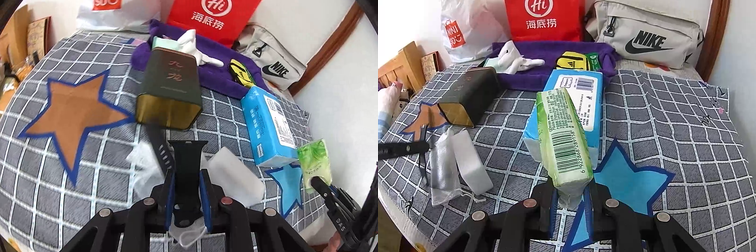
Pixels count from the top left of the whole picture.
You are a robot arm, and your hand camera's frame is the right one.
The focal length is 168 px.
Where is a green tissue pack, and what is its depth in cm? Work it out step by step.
Location: (564, 138)
Endpoints: (540, 154), (587, 144)
Size in the image = sqrt((587 - 540)**2 + (154 - 144)**2) = 48 px
Physical size ~ 3.1 cm
Depth = focal length * physical size / size in the image = 168 * 3.1 / 48 = 10.9 cm
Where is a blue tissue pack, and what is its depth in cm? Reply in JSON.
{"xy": [581, 95], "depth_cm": 23.3}
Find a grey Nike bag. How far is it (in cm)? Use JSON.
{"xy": [646, 35], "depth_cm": 37.5}
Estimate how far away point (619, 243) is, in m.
0.050
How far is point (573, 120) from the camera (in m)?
0.114
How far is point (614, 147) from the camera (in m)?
0.242
